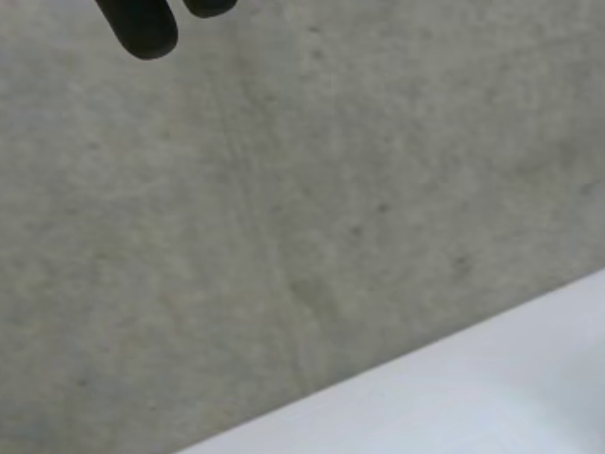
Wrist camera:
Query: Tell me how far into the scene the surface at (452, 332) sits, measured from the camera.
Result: 77.6 cm
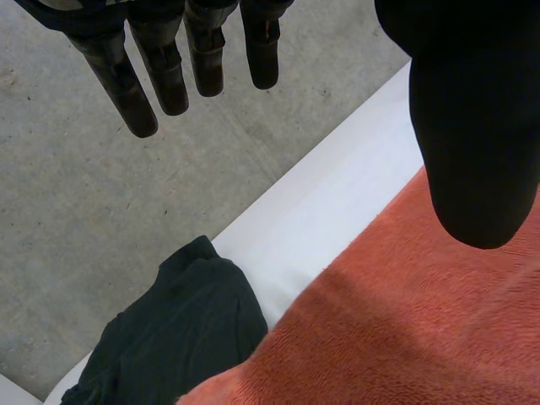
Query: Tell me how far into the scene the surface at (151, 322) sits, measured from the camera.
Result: 47.0 cm
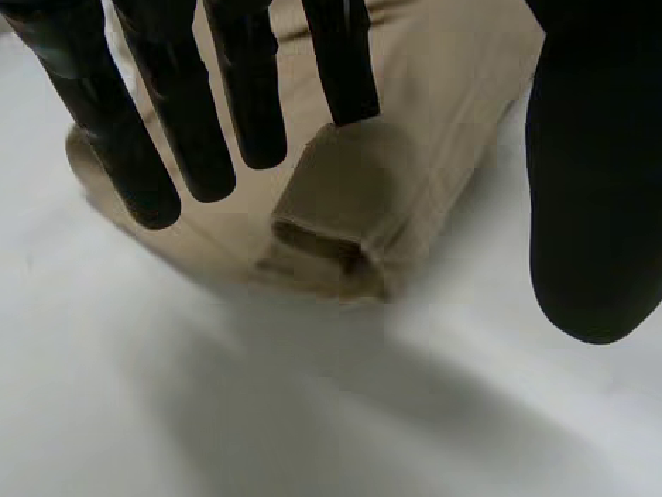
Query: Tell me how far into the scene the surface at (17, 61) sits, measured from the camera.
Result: 55.9 cm
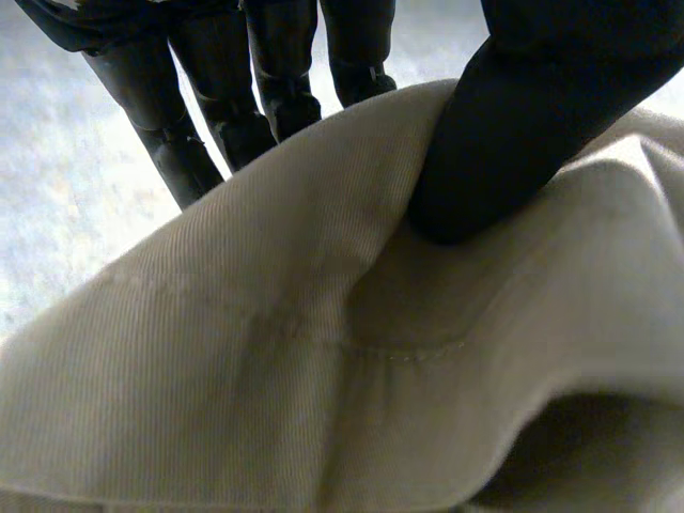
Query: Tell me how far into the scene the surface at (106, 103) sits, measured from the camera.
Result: 93.2 cm
